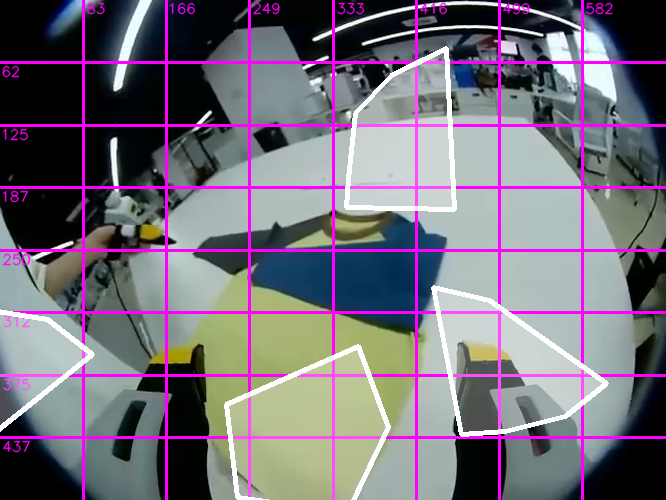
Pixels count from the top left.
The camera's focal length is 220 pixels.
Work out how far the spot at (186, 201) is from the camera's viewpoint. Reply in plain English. Estimated at 1.58 m.
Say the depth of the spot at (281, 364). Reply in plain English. The camera is 0.24 m from the spot at (281, 364).
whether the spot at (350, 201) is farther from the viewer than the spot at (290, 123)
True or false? False
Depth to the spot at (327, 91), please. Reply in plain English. Depth: 2.07 m.
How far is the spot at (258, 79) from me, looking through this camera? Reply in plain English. Roughly 2.33 m.
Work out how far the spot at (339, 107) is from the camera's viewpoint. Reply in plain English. 2.18 m from the camera.
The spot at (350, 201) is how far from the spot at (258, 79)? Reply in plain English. Looks like 3.16 m.
